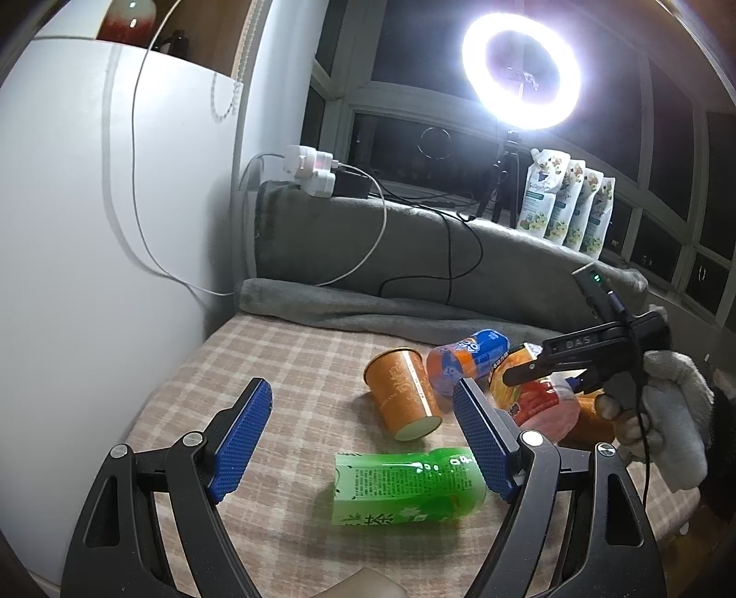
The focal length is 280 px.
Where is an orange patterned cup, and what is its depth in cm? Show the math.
Location: (397, 381)
Endpoints: (376, 403), (430, 385)
Size in the image = √((430 - 376)² + (403 - 385)²) = 57 px
Physical size ≈ 5.9 cm
Distance = focal length · physical size / size in the image = 280 · 5.9 / 57 = 29.0 cm
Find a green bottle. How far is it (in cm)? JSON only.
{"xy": [440, 484], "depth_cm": 17.0}
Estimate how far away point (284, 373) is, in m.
0.338
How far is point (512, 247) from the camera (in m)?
0.410
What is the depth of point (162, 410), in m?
0.242
